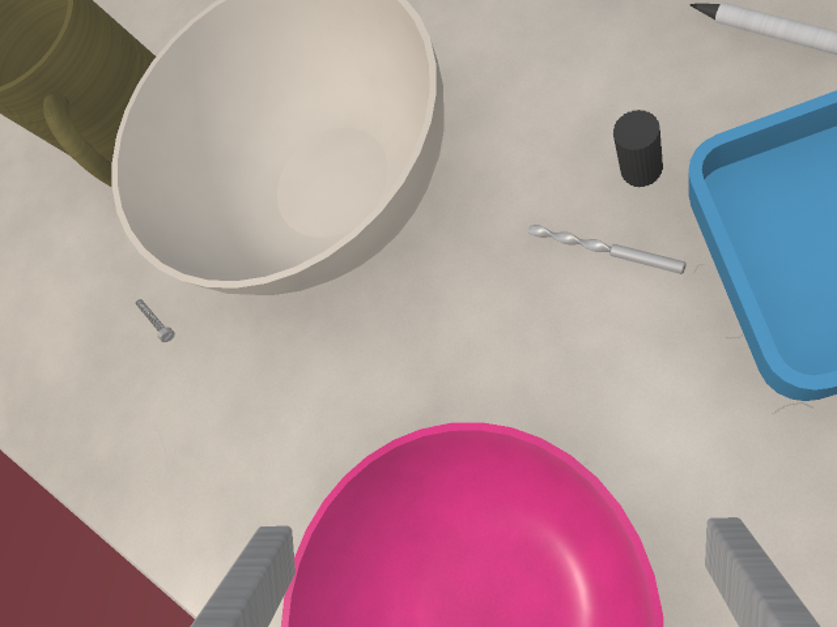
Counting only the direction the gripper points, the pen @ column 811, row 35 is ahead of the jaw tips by 6.1 in.
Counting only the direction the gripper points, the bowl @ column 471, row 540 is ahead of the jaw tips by 3.7 in.
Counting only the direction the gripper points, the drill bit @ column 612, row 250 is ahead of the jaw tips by 5.4 in.
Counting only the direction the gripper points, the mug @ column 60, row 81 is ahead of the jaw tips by 6.8 in.
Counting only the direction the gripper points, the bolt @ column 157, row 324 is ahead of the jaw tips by 7.3 in.
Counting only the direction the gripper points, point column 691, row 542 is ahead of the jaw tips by 3.1 in.
